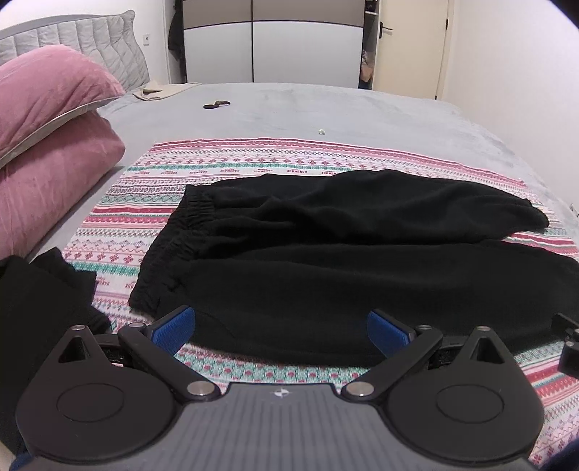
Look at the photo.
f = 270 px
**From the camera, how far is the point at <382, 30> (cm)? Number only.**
184.8

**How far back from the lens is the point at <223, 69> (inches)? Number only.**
72.0

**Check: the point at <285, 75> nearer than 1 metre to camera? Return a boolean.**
false

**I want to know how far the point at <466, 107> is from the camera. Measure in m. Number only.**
1.695

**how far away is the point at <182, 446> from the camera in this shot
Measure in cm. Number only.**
3.9

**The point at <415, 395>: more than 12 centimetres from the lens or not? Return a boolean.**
false

